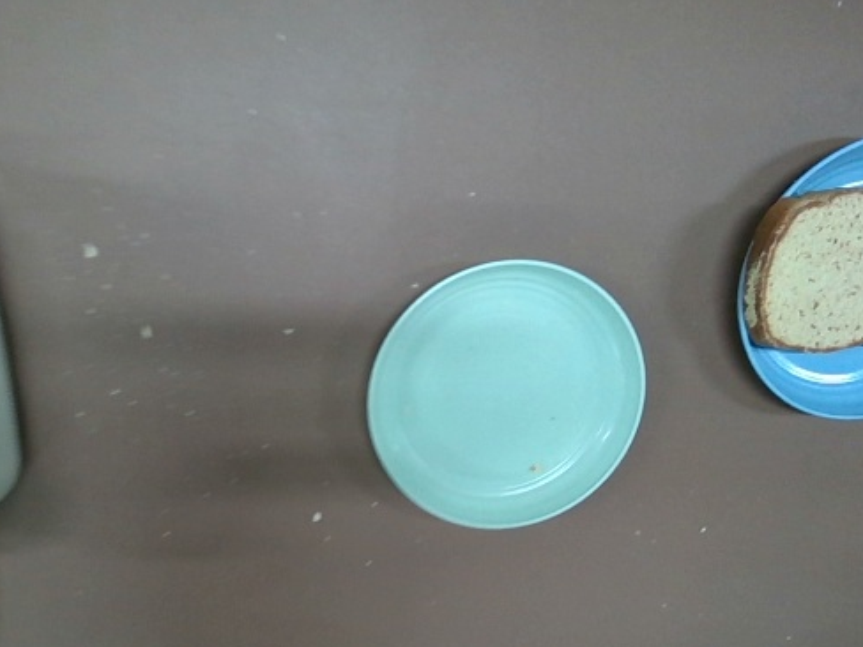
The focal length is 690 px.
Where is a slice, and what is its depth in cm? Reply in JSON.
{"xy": [819, 294], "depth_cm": 45.6}
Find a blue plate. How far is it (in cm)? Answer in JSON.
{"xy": [847, 382], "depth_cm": 50.3}
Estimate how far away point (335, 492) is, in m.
0.53
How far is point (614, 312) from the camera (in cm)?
46.8
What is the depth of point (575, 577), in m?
0.56
